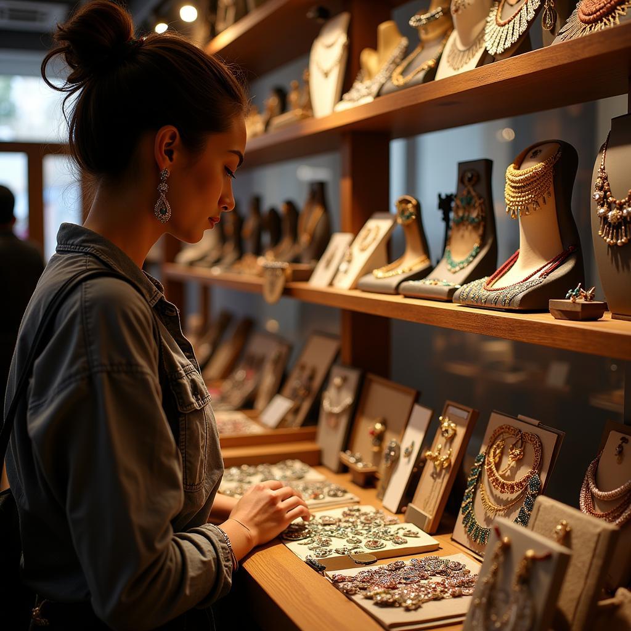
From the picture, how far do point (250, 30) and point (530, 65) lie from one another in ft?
4.93

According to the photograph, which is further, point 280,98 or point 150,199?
point 280,98

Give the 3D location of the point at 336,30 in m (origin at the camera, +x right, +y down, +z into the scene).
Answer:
(0.06, -0.84, 2.21)

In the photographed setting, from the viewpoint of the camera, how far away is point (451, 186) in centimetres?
222

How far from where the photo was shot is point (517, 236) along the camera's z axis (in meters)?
1.90

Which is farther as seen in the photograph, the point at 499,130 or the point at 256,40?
the point at 256,40

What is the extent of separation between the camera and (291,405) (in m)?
2.49

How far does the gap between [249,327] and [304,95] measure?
4.09 ft

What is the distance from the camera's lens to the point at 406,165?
242 centimetres

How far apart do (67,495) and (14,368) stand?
28 centimetres

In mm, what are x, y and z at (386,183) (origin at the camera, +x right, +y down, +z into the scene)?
(212, -393, 2221)

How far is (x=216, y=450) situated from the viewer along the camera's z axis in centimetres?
134

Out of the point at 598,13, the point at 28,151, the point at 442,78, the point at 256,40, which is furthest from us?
the point at 28,151

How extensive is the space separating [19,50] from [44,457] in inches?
226

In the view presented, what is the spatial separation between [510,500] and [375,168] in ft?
3.62

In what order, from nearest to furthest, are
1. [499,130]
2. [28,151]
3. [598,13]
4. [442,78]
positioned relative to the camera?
[598,13] < [442,78] < [499,130] < [28,151]

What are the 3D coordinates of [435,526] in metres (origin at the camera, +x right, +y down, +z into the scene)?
(0.26, 0.46, 1.64)

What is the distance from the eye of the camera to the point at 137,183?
1.22 metres

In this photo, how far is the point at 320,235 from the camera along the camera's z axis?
250cm

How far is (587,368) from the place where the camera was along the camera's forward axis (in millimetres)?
1720

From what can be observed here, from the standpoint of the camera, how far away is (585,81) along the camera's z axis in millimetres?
1338

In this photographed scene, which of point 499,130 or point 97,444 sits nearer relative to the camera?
point 97,444

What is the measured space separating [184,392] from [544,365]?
1.00 m
